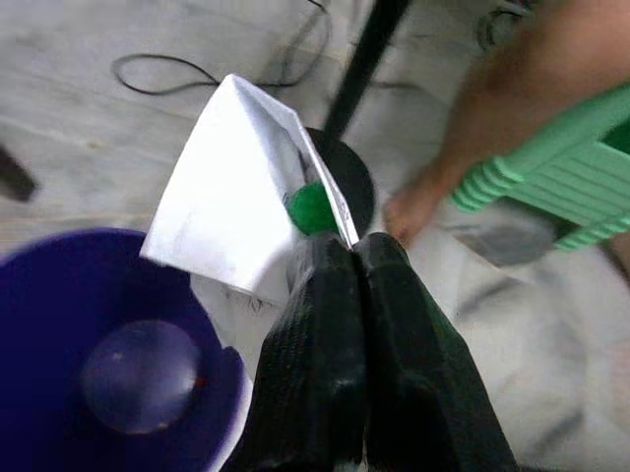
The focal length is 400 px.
The extra depth of the surface at (189, 412) over the surface at (283, 216) is 46.4 centimeters.
From the lens, the flattened white carton at (235, 202) is about 11.6 centimeters away.
Between the flattened white carton at (235, 202) and the surface at (283, 216), the distance is 1.5 centimeters.
Straight-line distance, the surface at (566, 203) to the surface at (109, 137): 88.6 centimeters.
